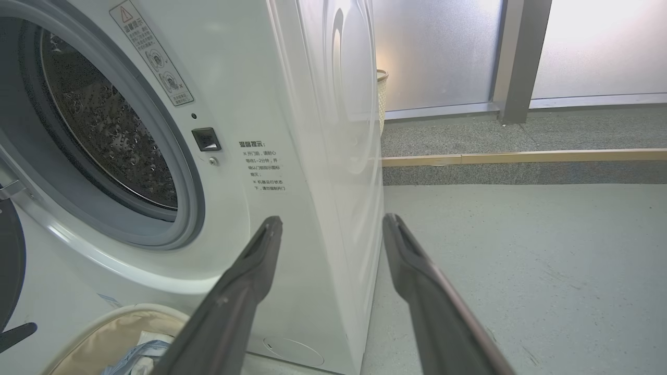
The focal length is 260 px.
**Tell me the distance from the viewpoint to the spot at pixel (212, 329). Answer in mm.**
About 60 mm

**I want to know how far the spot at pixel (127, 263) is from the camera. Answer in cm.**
About 44.4 cm

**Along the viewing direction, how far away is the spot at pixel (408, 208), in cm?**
About 83.8 cm

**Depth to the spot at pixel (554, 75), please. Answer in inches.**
About 37.0 in

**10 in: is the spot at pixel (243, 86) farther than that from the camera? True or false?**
False

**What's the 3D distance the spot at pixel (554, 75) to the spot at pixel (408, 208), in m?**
About 0.781 m

